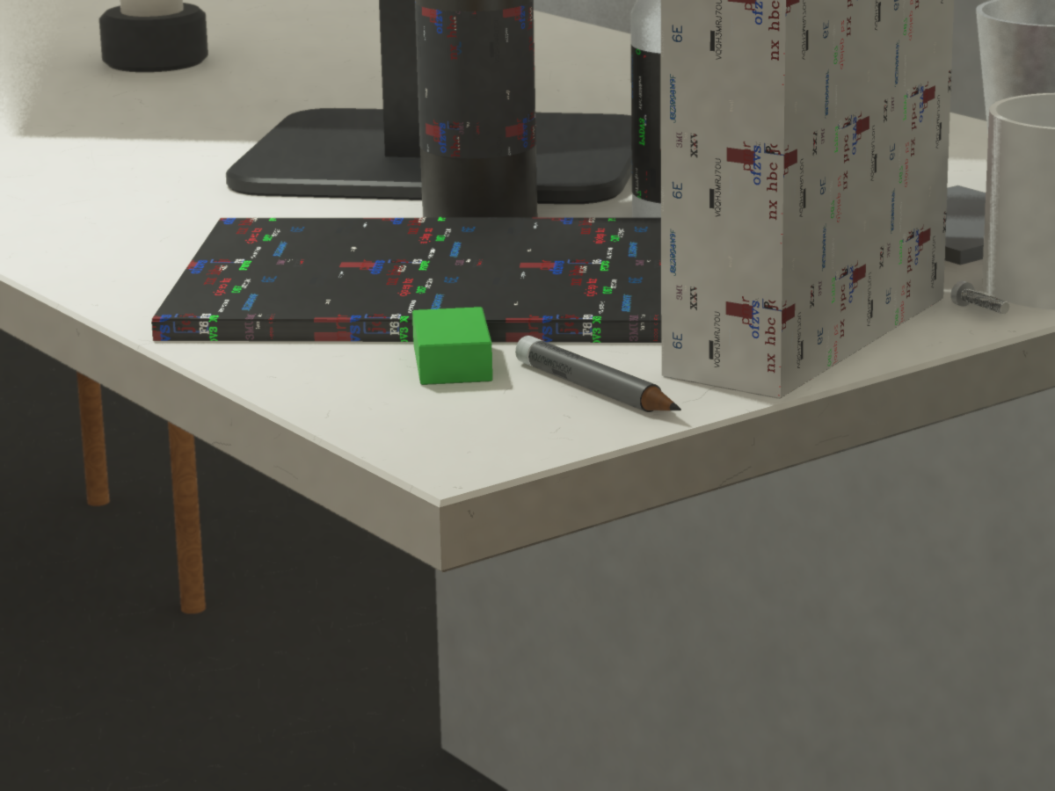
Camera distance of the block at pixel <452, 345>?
Roughly 1.10 m.
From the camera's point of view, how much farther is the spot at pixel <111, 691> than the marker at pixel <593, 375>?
Roughly 1.73 m.
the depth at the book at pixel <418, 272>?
Roughly 1.23 m.
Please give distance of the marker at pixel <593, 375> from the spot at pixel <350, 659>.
Roughly 1.84 m.
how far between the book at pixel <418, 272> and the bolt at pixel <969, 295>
Roughly 0.26 m.
